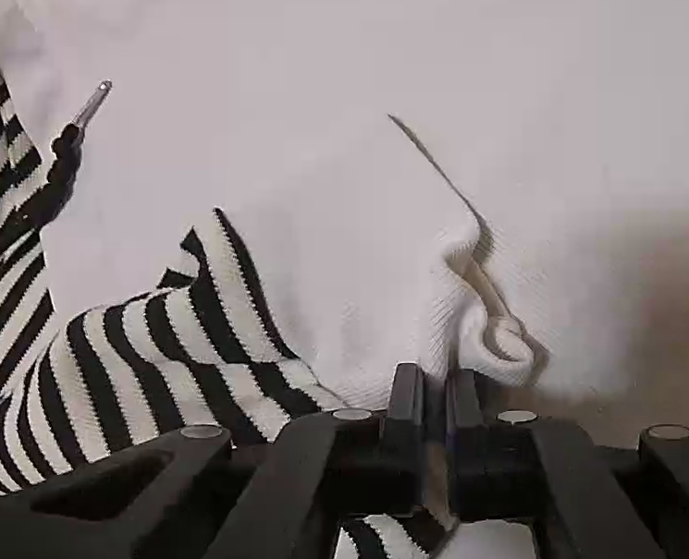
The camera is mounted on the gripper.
Can you tell how far pixel (379,484) is from the camera? Roughly is fine. Around 95 mm.
How far off is pixel (588,506) from whoever took this picture? Roughly is fine. Around 71 mm.
Give the depth of the small black-and-white striped hoodie at pixel (405,19) relative to the camera. Roughly is fine. Around 197 mm.
which is nearer, pixel (469,91) or pixel (18,264) Pixel (469,91).
Looking at this photo, what's the depth of pixel (369,206)? Roughly is fine. Around 169 mm.
Looking at this photo, what's the depth of pixel (106,276)? Roughly is fine. Around 227 mm.
Depth estimate for pixel (371,64), please. Roughly is fine. Around 198 mm.
Please estimate how far pixel (106,276) lies from the small black-and-white striped hoodie at pixel (405,19). Roughly is fine. Around 129 mm.
